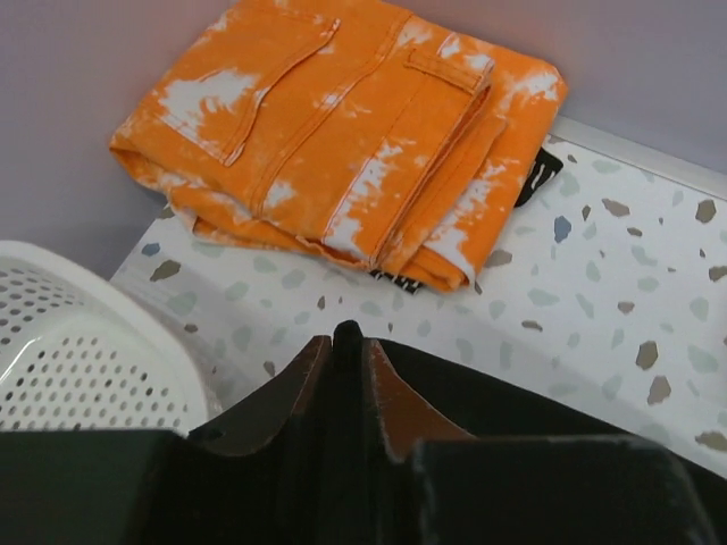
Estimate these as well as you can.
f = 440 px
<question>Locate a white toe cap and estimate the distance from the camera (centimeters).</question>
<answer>There isn't a white toe cap in this view.</answer>
<question>What's the distance from my viewpoint to the spot at pixel 110,353 (centimeters)?</question>
<answer>Looks like 33.0 cm.</answer>
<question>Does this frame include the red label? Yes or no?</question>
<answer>no</answer>
